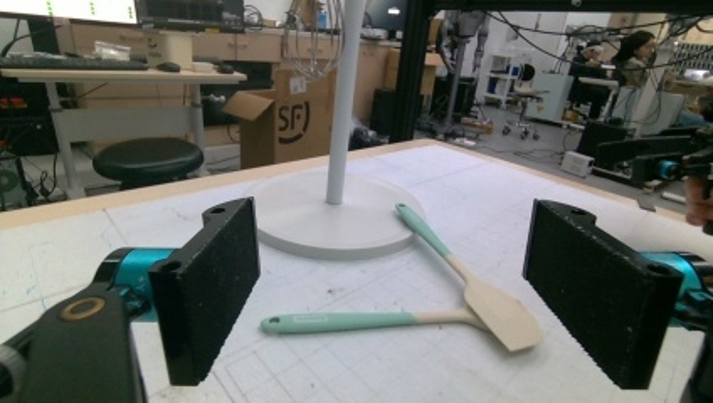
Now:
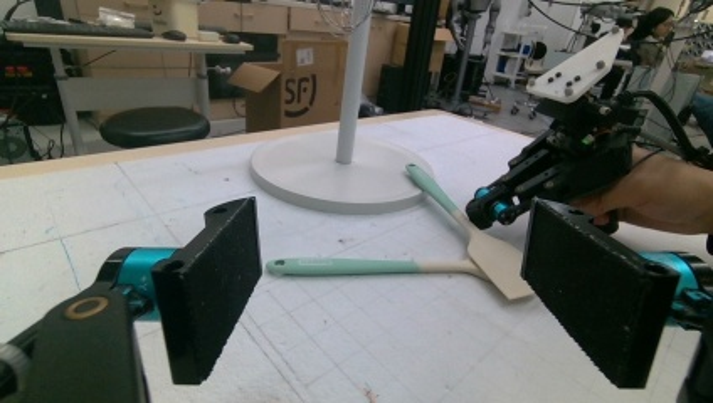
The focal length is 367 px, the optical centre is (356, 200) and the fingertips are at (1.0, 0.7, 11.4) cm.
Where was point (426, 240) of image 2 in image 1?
[417, 287]
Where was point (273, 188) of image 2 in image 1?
[262, 235]
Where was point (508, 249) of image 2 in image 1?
[505, 294]
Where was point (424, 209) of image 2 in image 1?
[415, 251]
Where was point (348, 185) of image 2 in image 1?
[338, 229]
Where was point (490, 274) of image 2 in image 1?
[489, 323]
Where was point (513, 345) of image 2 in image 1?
out of view
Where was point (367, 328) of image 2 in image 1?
[356, 391]
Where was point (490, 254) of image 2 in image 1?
[487, 300]
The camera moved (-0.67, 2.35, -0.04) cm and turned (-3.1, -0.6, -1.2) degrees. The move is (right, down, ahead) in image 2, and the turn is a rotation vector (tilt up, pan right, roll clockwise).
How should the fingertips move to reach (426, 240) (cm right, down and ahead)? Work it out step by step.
Same point in image 1: (417, 287)
Lens distortion: small
With the camera's turn undone = (417, 287) rotated by (3.1, 0.6, 1.2) degrees = (419, 268)
Parallax in y = 268 - 240 = 28 px
Pixels from centre = 268 - 200 = 68 px
Depth = (focal length * move down - pixels from centre * move ahead) / parallax = (367 * 2.35 - 68 * (-0.04)) / 28 = (862.45 - (-2.72)) / 28 = 865.17 / 28 = 30.9 cm
Right of the camera = (x - centre x) * depth / focal length = (426 - 356) * 30.9 / 367 = 5.9 cm
Down from the camera = (y - centre y) * depth / focal length = (240 - 200) * 30.9 / 367 = 3.4 cm
From the fingertips = (right, down, depth) - fingertips = (5.9, 3.4, 30.9) - (1.0, 0.7, 11.4) = (4.9, 2.7, 19.5) cm
Is that point where the fingertips would close? no
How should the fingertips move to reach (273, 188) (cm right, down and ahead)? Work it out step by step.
Same point in image 1: (262, 235)
Lens distortion: small
With the camera's turn undone = (262, 235) rotated by (3.1, 0.6, 1.2) degrees = (266, 213)
Parallax in y = 213 - 188 = 25 px
Pixels from centre = 213 - 200 = 13 px
Depth = (focal length * move down - pixels from centre * move ahead) / parallax = (367 * 2.35 - 13 * (-0.04)) / 25 = (862.45 - (-0.52)) / 25 = 862.97 / 25 = 34.5 cm
Right of the camera = (x - centre x) * depth / focal length = (273 - 356) * 34.5 / 367 = -7.8 cm
Down from the camera = (y - centre y) * depth / focal length = (188 - 200) * 34.5 / 367 = -1.1 cm
From the fingertips = (right, down, depth) - fingertips = (-7.8, -1.1, 34.5) - (1.0, 0.7, 11.4) = (-8.8, -1.8, 23.1) cm
Is that point where the fingertips would close? no
